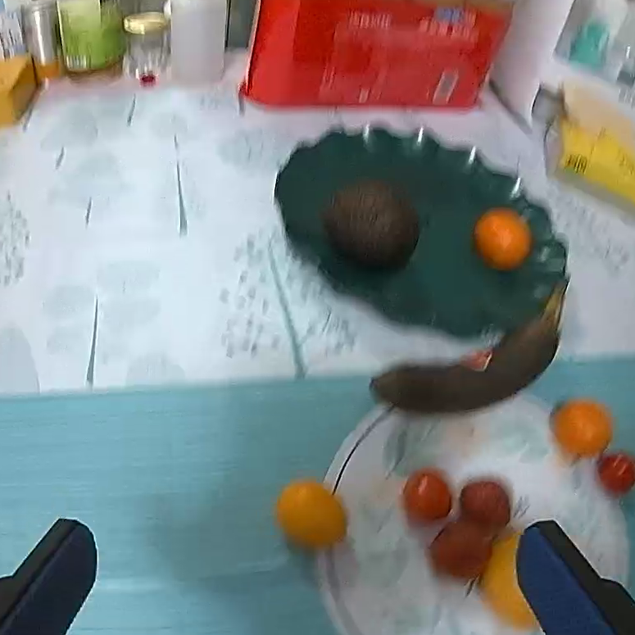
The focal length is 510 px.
Input: Measured against the red package, does the green plate near (446,291) sit left or right in the frame?
Output: Right.
Input: Quick check: is the avocado narrow enough for fingers that open to 3 centimetres? Reply YES or NO.
Output: NO.
Input: Going by the picture alone, is the red package up or down from the avocado? One word.
Output: Up.
Input: For reaching the green plate near (446,291), does the red package go up or down in the picture?
Output: Down.
